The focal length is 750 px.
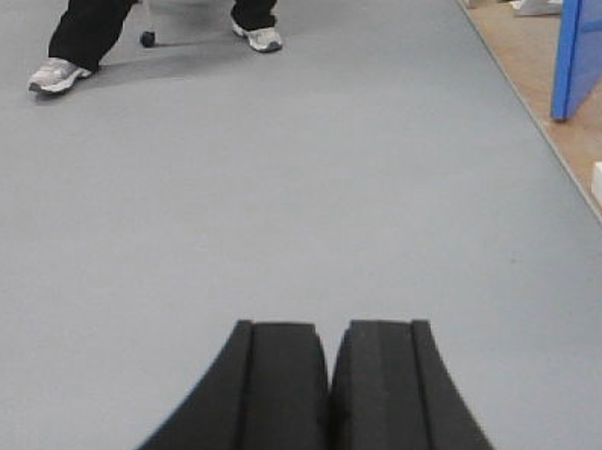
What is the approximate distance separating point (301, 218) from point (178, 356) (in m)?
0.472

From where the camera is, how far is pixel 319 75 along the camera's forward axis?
237.9cm

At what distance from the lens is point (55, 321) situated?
150.0 cm

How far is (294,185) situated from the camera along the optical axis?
72.69 inches

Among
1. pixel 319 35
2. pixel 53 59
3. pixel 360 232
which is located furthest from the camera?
pixel 319 35

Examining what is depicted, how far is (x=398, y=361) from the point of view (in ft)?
0.470

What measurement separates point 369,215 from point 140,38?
1402 mm

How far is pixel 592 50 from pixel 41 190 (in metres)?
1.498

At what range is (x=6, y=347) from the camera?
4.770 ft

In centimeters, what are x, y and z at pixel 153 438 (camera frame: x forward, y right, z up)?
(11.0, -2.1, -3.0)

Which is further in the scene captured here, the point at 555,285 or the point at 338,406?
the point at 555,285

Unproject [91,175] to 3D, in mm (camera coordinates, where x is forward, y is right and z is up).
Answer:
(1967, -541, 131)

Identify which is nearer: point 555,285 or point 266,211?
point 555,285

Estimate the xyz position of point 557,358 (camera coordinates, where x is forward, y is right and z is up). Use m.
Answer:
(1.313, 0.450, -0.234)

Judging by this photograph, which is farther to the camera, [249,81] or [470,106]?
[249,81]

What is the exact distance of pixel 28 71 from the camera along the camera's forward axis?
257.8 centimetres

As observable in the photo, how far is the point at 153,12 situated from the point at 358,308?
196.7 cm

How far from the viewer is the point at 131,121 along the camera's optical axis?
2.206 metres

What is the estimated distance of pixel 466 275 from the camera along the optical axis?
1518 millimetres

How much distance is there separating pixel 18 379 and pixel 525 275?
0.977 meters

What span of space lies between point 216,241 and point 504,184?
0.699 m

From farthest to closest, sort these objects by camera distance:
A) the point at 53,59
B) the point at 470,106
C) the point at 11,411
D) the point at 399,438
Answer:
the point at 53,59, the point at 470,106, the point at 11,411, the point at 399,438

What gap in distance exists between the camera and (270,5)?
256.5 cm
